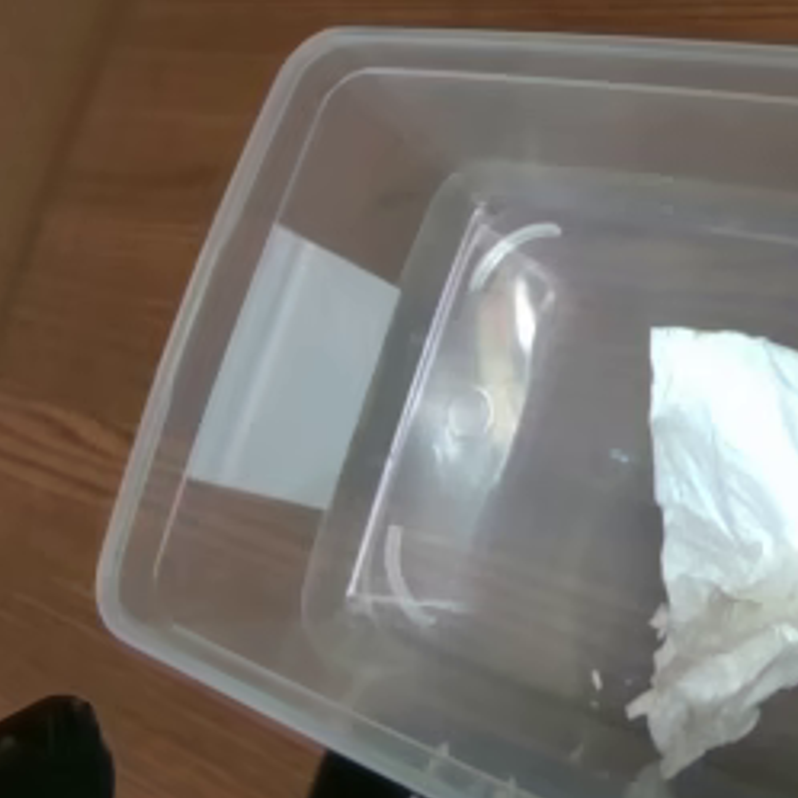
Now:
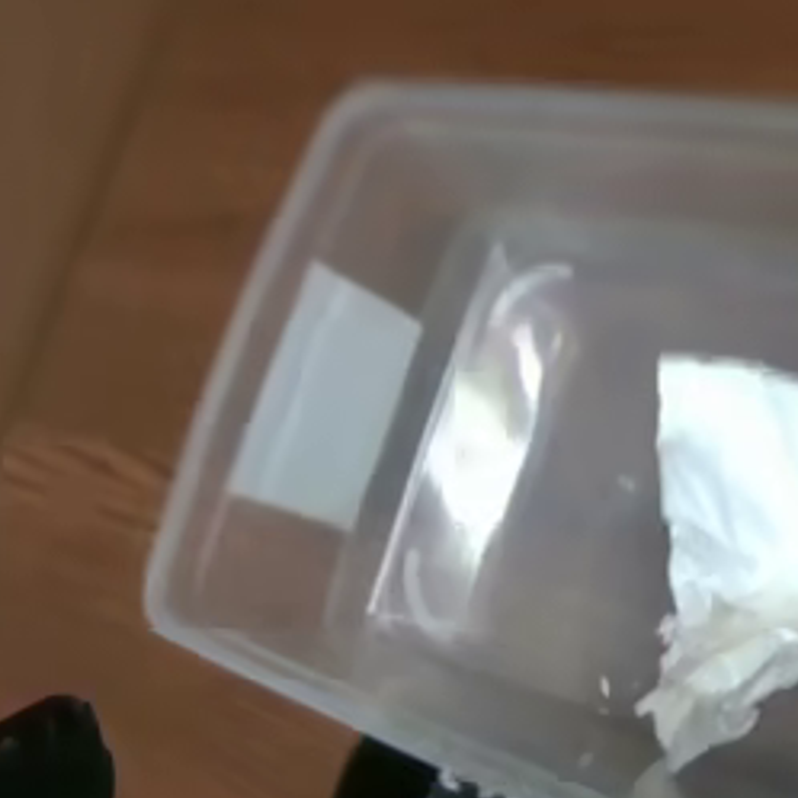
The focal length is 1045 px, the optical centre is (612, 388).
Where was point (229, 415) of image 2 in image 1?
[185, 392]
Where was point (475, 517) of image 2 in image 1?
[464, 490]
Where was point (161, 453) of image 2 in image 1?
[129, 424]
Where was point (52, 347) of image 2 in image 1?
[22, 311]
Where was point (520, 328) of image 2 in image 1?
[508, 289]
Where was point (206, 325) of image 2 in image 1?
[179, 288]
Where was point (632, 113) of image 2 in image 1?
[618, 56]
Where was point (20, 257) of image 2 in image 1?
out of view
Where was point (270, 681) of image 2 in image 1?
[228, 685]
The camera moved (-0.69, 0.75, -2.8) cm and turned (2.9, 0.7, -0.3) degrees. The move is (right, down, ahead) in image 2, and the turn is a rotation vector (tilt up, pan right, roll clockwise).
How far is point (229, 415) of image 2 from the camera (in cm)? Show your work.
Same point in image 1: (185, 392)
Lens distortion: small
With the camera's turn undone = (185, 392) rotated by (-2.9, -0.7, 0.3) degrees = (169, 443)
Parallax in x = 169 - 229 = -60 px
Pixels from centre = 169 - 612 = -443 px
Depth = (focal length * move right - pixels from centre * move ahead) / parallax = (1045 * (-0.69) - (-443) * (-2.8)) / (-60) = (-721.05 - 1240.4) / (-60) = -1961.45 / (-60) = 32.7 cm
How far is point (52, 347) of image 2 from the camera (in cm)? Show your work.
Same point in image 1: (22, 311)
Lens distortion: small
With the camera's turn undone = (22, 311) rotated by (-2.9, -0.7, 0.3) degrees = (7, 361)
Parallax in x = 7 - 52 = -45 px
Pixels from centre = 7 - 612 = -605 px
Depth = (focal length * move right - pixels from centre * move ahead) / parallax = (1045 * (-0.69) - (-605) * (-2.8)) / (-45) = (-721.05 - 1694) / (-45) = -2415.05 / (-45) = 53.7 cm
